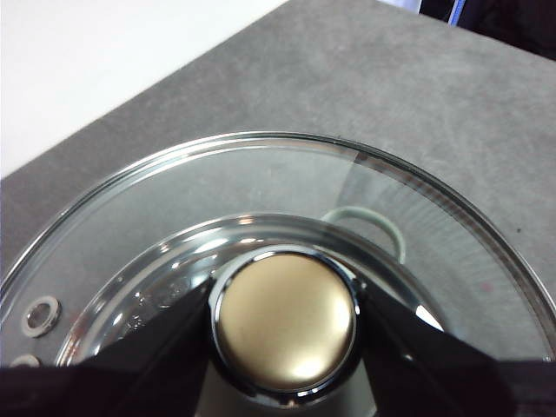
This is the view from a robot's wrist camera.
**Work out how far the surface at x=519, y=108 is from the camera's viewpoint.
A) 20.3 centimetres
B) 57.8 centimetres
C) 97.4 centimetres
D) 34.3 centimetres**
B

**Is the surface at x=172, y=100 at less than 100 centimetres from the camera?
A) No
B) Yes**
B

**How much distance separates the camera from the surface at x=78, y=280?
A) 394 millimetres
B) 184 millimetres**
B

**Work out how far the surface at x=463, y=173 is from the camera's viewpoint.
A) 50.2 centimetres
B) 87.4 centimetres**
A

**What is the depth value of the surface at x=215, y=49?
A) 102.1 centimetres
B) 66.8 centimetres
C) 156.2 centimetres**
B

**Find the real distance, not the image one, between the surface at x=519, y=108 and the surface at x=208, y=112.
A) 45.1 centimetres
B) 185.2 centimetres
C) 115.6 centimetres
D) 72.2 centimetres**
A

